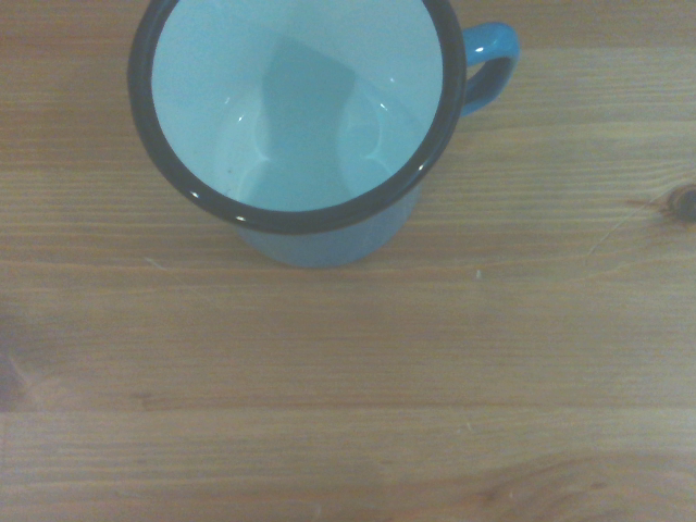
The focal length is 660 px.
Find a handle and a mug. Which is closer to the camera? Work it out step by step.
Handle: pixel (489, 42), depth ≈ 19.8 cm
Mug: pixel (298, 116), depth ≈ 24.7 cm
Comparison: 19.8 < 24.7
Closer: handle
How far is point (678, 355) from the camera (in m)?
0.234
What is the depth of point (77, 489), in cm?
23.4
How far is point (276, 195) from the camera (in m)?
0.244
